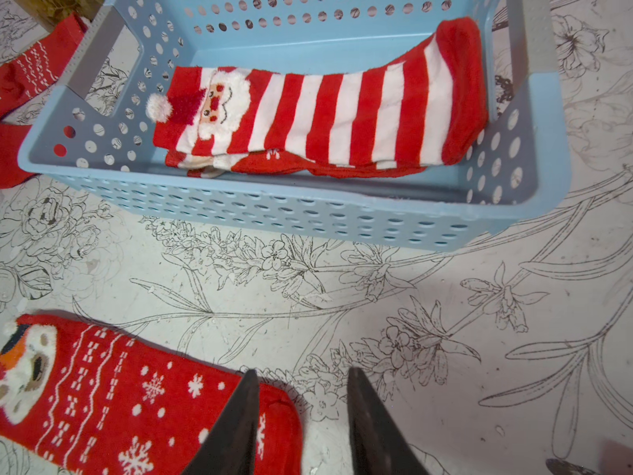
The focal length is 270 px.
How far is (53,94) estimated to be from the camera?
0.17 metres

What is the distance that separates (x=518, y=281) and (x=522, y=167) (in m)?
0.08

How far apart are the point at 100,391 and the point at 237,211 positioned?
0.15m

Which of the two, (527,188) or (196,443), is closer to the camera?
(527,188)

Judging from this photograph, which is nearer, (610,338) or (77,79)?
(610,338)

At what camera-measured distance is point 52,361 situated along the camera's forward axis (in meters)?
0.19

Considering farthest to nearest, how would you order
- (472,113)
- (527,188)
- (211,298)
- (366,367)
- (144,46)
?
(144,46), (211,298), (366,367), (472,113), (527,188)

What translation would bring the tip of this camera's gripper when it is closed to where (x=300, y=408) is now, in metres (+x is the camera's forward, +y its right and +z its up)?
(0.073, -0.006, -0.051)

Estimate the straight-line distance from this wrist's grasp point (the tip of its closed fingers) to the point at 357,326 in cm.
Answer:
8.9

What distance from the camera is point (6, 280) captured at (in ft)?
0.77

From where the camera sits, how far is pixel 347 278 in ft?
0.62

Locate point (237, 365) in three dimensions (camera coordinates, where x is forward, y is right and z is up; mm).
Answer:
(182, -55, -82)

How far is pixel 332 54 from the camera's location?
0.25 metres

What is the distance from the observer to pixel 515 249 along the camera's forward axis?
18.0 centimetres

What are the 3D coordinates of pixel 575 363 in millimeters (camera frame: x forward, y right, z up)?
(156, 142, -65)

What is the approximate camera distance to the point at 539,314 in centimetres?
16.6

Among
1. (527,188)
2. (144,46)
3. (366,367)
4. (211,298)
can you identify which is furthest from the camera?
(144,46)

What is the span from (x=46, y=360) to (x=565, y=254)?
366 millimetres

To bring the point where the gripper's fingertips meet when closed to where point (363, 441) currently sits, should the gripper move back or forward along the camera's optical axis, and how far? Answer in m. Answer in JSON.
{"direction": "back", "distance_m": 0.021}

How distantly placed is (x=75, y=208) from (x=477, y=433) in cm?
36.2

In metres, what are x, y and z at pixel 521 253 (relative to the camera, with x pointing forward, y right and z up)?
(0.178, 0.130, -0.009)

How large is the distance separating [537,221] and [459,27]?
0.12 meters

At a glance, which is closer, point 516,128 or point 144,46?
point 516,128

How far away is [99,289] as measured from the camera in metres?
0.22

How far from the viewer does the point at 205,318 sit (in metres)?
0.20

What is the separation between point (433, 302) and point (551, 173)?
9.4 cm

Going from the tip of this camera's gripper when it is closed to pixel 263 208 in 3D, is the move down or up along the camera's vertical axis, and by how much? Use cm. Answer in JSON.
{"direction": "up", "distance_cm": 6.6}
